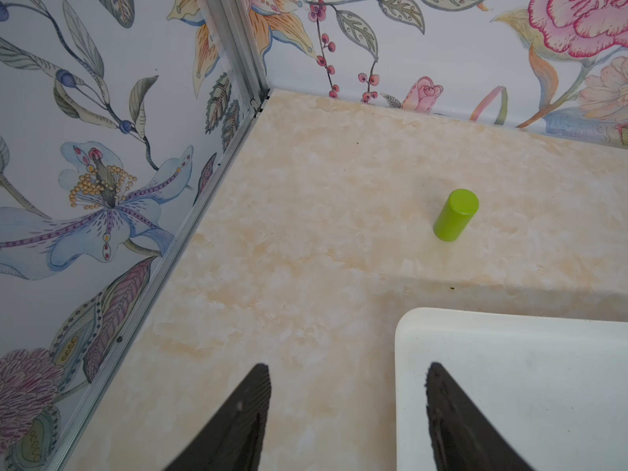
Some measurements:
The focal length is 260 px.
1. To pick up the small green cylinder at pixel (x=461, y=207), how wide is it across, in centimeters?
approx. 2.8 centimeters
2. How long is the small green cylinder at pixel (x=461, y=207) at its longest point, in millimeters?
approx. 60 millimeters
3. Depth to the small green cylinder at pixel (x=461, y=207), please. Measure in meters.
approx. 0.258 meters
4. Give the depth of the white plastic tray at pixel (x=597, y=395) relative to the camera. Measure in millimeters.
approx. 235 millimeters
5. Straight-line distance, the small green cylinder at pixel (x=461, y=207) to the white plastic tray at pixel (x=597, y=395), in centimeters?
approx. 19.6 centimeters
